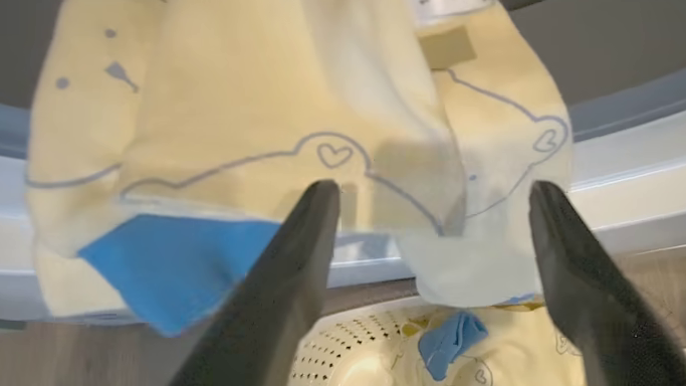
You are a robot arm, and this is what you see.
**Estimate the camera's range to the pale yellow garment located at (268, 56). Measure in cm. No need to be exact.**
13cm

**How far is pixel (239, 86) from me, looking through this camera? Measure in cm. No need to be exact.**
13cm

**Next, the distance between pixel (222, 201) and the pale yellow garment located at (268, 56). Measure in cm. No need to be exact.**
4cm

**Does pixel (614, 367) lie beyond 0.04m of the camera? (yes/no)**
Yes

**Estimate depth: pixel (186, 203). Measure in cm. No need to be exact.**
13cm

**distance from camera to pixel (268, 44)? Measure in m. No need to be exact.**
0.13m

